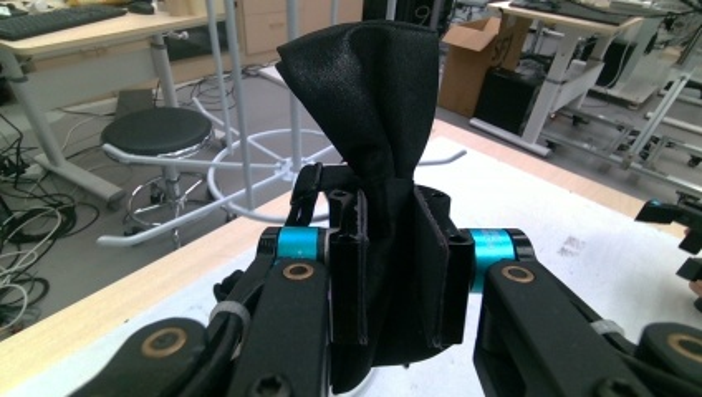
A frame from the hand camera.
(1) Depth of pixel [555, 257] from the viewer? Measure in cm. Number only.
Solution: 46.2
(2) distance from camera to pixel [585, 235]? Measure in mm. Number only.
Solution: 504
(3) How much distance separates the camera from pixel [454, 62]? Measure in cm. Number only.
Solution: 217.2
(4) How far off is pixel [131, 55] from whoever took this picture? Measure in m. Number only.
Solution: 1.577
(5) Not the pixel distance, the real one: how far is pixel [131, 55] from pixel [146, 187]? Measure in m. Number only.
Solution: 0.625
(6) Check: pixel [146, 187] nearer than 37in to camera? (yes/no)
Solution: no
